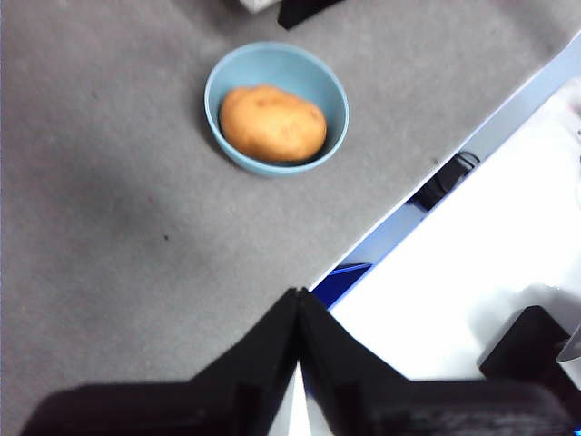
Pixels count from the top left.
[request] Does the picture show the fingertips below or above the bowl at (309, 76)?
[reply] below
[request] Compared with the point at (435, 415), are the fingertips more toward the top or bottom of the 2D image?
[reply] top
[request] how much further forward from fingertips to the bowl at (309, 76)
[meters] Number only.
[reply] 0.287
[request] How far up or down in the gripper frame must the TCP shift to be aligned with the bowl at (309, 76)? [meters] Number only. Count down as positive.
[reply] -0.061
